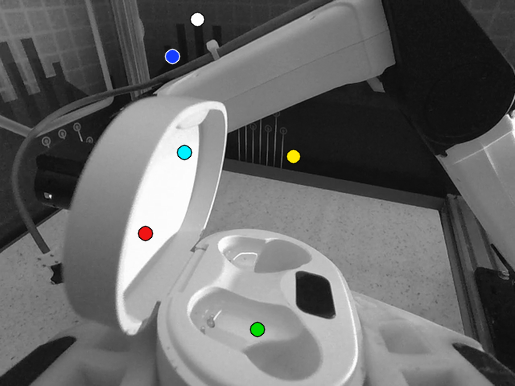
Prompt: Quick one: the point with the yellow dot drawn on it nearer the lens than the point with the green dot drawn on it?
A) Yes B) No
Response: B

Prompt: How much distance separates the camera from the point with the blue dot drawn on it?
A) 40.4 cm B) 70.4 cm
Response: B

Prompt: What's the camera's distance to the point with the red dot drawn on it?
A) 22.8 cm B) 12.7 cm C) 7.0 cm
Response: C

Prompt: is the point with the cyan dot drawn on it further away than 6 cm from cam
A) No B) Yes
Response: B

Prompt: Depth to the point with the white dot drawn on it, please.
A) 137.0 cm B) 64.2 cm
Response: B

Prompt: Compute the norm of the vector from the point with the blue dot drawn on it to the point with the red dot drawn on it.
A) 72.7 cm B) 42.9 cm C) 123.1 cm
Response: A

